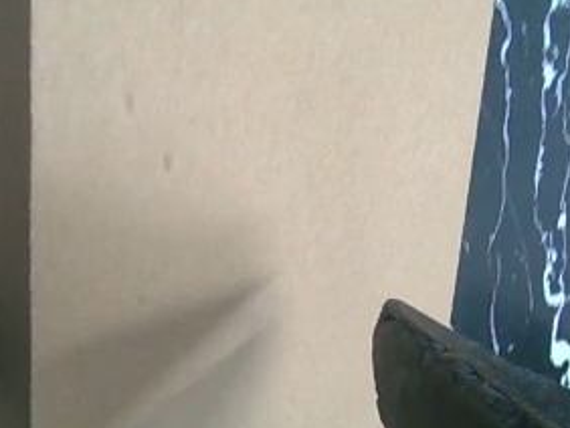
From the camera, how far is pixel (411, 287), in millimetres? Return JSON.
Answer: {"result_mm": 205}
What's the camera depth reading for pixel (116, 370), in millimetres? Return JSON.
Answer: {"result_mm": 140}
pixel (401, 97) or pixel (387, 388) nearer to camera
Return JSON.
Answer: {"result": "pixel (387, 388)"}
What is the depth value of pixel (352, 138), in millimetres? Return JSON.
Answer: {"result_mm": 174}
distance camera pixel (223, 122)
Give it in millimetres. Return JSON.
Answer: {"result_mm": 145}
